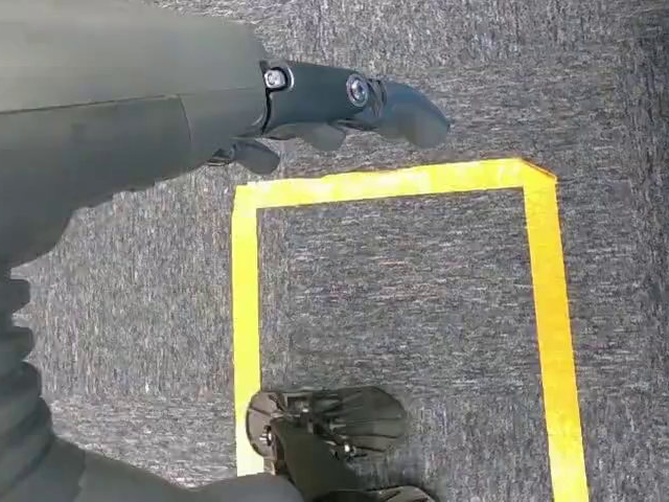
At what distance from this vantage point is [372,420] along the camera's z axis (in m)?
0.36

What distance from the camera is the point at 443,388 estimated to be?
1.164 feet

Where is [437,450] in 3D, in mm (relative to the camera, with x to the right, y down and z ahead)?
(83, 160, 355)

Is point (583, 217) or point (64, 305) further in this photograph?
point (64, 305)

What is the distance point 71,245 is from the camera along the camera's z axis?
45.9 cm

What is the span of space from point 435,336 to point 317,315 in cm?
10.0

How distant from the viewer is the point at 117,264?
44.3 centimetres

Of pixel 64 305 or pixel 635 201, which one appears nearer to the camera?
pixel 635 201

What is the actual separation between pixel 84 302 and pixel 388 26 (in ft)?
1.28

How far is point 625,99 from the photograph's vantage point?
322mm

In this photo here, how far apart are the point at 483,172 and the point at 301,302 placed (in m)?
0.18

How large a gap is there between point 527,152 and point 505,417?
206 mm

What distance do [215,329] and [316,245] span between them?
0.12m

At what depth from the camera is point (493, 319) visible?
0.34 meters

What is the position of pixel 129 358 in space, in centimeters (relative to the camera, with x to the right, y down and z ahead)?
(-19.9, 10.4, 43.7)

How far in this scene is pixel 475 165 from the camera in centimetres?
35.1

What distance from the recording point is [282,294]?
0.39 meters

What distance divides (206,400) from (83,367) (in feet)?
0.47

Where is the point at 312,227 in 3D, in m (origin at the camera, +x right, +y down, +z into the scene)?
(-0.019, -0.020, 0.388)

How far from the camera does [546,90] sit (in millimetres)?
337
